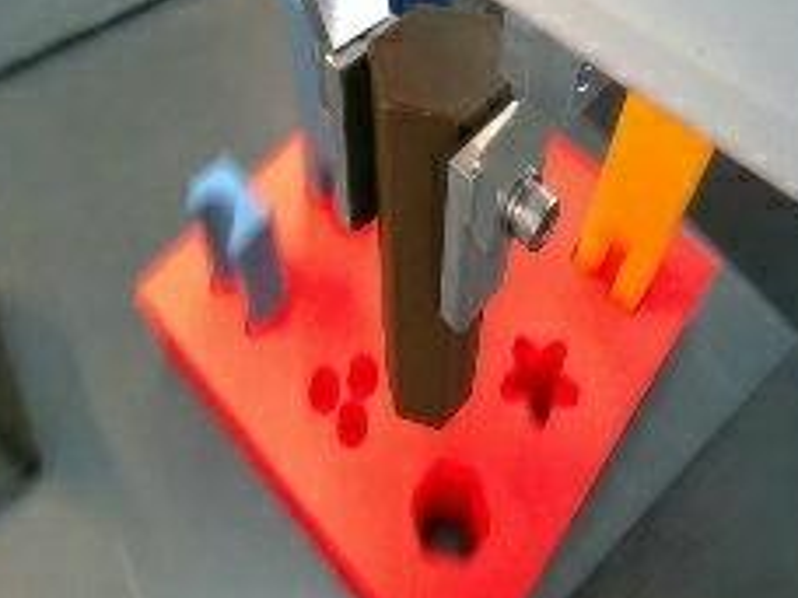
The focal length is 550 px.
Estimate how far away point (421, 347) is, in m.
0.162
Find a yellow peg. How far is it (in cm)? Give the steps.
Position in the image: (656, 166)
Endpoints: (601, 186), (678, 219)
Size in pixels = sqrt((678 - 601)^2 + (219 - 186)^2) = 84 px
Physical size: about 3.7 cm
Distance = focal length * physical size / size in pixels = 550 * 3.7 / 84 = 24.2 cm
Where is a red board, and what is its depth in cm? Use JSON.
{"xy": [561, 368], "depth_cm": 28.0}
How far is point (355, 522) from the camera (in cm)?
24.5
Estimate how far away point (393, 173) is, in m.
0.129
